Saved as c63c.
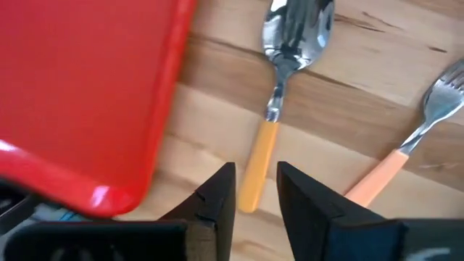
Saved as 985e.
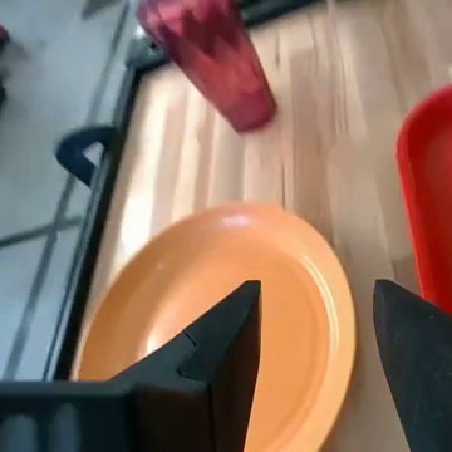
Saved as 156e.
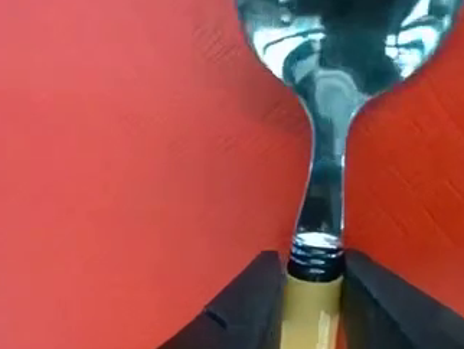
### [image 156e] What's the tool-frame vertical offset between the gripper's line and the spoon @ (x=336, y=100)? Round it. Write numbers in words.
Up by four centimetres

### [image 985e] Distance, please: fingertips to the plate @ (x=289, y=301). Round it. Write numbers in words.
Twenty-four centimetres

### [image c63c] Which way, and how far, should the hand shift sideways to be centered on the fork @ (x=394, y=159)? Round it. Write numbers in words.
Right by eleven centimetres

